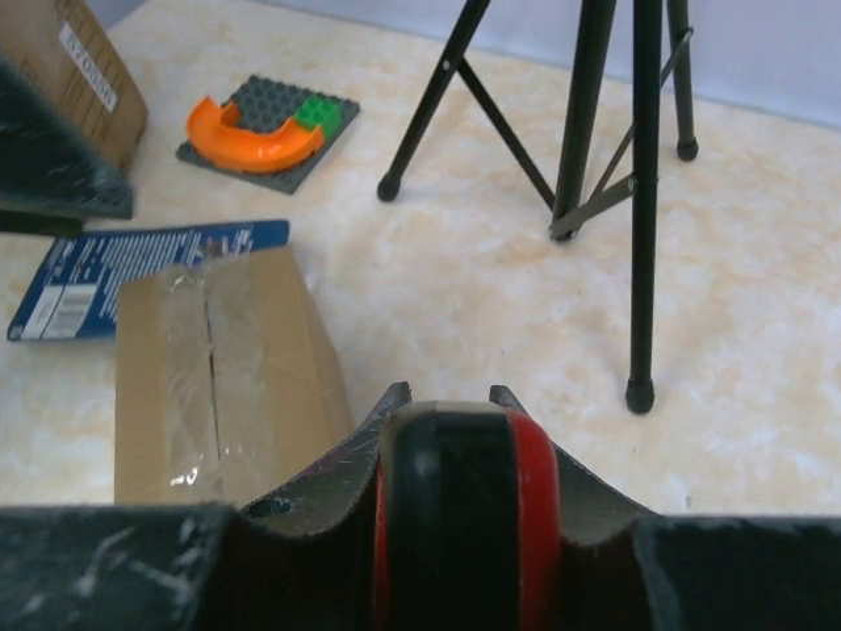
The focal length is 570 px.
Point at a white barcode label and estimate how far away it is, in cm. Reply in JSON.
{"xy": [78, 296], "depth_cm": 42.0}
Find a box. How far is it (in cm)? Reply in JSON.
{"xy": [231, 410], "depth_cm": 26.4}
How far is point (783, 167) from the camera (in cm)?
51.1
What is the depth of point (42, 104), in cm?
18.1
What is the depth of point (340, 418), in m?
0.30
